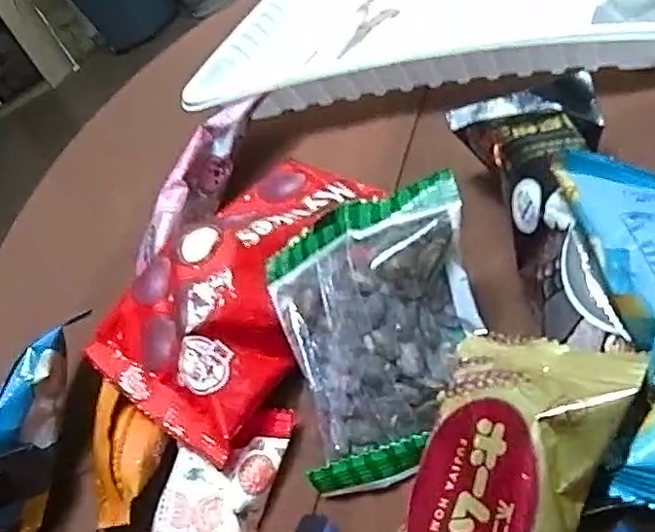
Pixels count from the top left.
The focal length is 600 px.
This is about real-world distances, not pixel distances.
Prompt: Let me check the distance from the spot at x=577, y=380 to the spot at x=564, y=398.
Response: ~0.6 cm

Prompt: Depth of the spot at x=564, y=398 from the viewer?
Response: ~11.4 cm

Prompt: Need the farther of the spot at x=434, y=13 and the spot at x=194, y=296 from the camera.
Response: the spot at x=434, y=13

Prompt: How far is the spot at x=182, y=62 from me, looking through this camera?
Response: ~50.7 cm

Prompt: Is distance camera to the spot at x=175, y=143 smaller than 60 cm?
Response: yes

Prompt: The spot at x=33, y=494 is how far from the camera?
Response: ~19.7 cm

Prompt: Please report the distance between the lens and the spot at x=577, y=380.
Response: ~11.6 cm

Prompt: Next, the distance between the spot at x=434, y=13 and the spot at x=175, y=143.
Response: ~18.4 cm

